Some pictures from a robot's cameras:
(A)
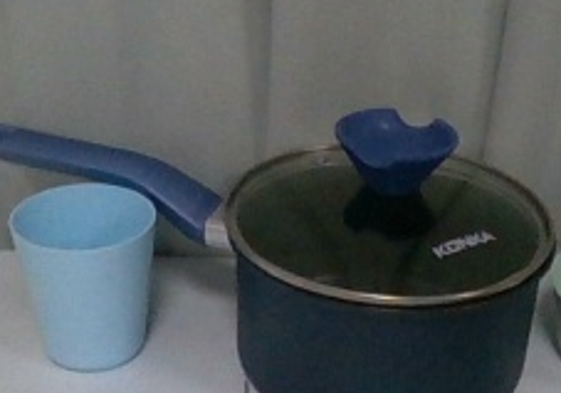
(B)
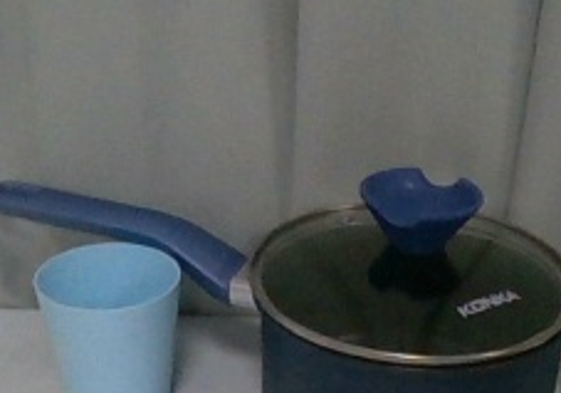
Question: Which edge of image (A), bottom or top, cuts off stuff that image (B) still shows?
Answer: top

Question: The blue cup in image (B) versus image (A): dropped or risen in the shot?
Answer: dropped

